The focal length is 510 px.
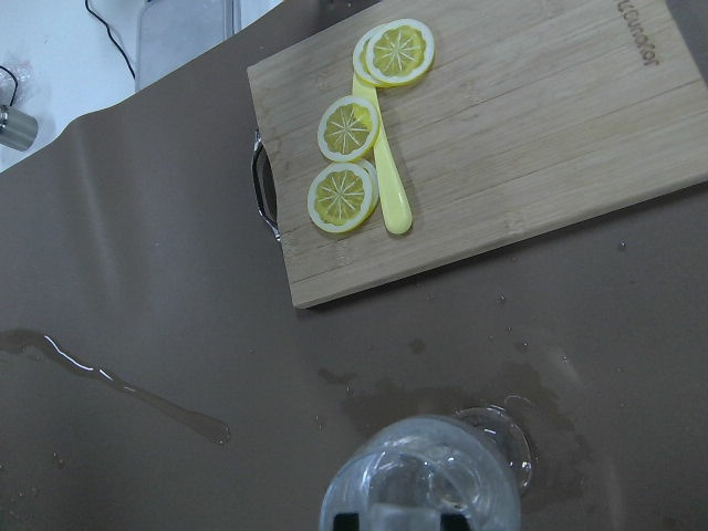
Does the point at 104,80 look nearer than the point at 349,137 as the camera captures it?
No

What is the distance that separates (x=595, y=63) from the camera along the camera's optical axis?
14.42 inches

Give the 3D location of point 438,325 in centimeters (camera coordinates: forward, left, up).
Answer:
(39.1, -6.4, -4.7)

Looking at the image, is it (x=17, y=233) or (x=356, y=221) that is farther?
(x=17, y=233)

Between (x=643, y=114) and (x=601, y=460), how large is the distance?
0.768 feet

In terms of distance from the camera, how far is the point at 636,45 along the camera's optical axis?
0.358 metres

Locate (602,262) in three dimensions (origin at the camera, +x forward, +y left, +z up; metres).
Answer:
(0.356, -0.172, 0.001)

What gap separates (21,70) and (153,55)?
32.9 centimetres

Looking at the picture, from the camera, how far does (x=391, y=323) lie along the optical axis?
1.330 ft

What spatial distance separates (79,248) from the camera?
552 mm

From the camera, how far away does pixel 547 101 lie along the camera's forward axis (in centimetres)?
37.5

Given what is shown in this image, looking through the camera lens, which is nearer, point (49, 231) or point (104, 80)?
point (49, 231)

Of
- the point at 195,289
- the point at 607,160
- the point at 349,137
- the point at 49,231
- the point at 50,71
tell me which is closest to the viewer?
the point at 607,160

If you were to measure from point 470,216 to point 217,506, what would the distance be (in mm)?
319

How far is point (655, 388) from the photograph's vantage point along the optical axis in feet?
1.083

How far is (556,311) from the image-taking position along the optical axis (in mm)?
361

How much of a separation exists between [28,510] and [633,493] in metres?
0.550

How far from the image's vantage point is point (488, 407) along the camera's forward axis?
367mm

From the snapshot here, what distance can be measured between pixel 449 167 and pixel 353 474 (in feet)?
0.847

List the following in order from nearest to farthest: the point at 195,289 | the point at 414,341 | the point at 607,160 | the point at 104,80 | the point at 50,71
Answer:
the point at 607,160 → the point at 414,341 → the point at 195,289 → the point at 104,80 → the point at 50,71

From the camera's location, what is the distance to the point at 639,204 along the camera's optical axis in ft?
1.159

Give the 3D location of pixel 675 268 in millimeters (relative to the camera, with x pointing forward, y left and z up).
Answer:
(338, -212, -3)

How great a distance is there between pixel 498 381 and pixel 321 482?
161 mm
